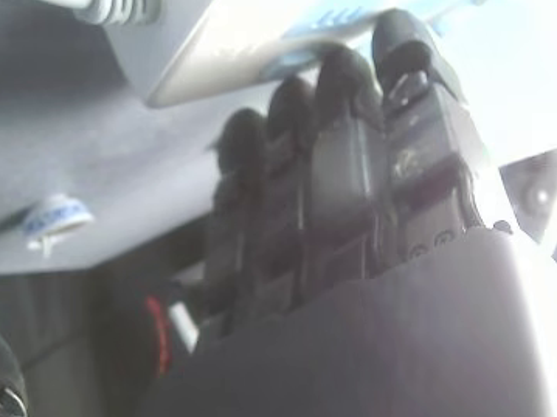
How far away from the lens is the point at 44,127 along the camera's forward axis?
20.4cm

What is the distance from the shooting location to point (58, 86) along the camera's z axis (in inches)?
6.93

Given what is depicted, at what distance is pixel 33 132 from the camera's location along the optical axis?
20.2 centimetres

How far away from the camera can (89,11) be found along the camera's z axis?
11.0 cm
